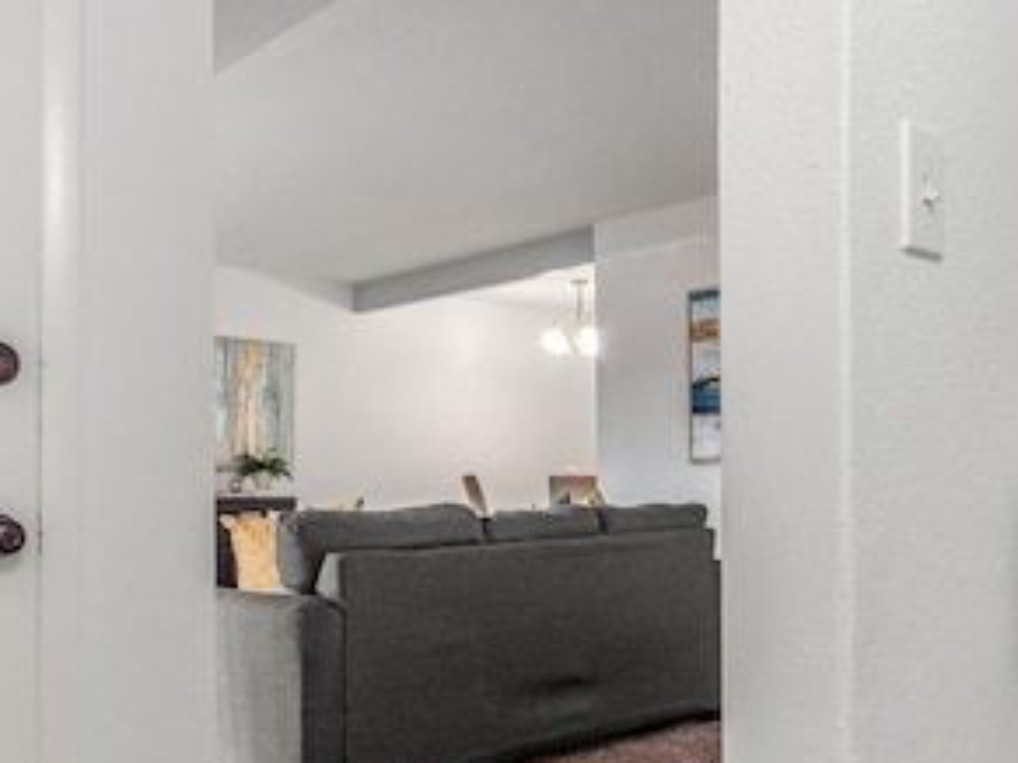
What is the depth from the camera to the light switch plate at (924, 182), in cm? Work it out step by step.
Opposite edges: (920, 126), (920, 258)
Physical size across the view: about 11.1 cm
Size in pixels = 258 - 126 = 132 px
Focal length: about 1110 px
Distance from the camera = focal length * physical size / size in pixels = 1110 * 11.1 / 132 = 93.3 cm
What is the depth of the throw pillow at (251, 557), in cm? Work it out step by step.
Opposite edges: (251, 512), (251, 591)
Physical size across the view: about 28.7 cm
Size in pixels = 591 - 512 = 79 px
Distance from the camera = focal length * physical size / size in pixels = 1110 * 28.7 / 79 = 403.3 cm
